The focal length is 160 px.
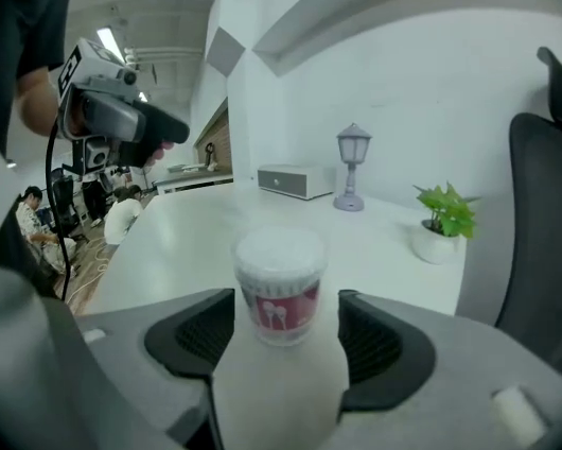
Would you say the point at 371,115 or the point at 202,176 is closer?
the point at 371,115

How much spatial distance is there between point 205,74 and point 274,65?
2180 millimetres

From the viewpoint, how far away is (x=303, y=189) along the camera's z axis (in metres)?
0.412

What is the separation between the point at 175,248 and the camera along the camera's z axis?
0.771 feet

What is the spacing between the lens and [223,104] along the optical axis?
136.0 cm

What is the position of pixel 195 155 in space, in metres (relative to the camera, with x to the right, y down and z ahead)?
(-3.184, -2.511, 5.168)

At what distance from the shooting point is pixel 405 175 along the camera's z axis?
38.1 centimetres

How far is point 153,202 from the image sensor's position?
502 mm

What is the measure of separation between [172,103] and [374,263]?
6.584 meters

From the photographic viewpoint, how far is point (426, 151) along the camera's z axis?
308 mm

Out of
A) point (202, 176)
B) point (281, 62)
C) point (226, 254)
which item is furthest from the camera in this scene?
point (202, 176)

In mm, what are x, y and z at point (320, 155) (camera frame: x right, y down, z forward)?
(174, -301, 641)

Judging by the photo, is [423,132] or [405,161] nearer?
[423,132]

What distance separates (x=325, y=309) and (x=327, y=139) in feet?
2.096

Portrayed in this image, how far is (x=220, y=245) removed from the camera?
0.245 metres

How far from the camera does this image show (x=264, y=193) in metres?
0.512

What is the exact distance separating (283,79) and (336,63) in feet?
1.254

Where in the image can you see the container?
(280, 283)
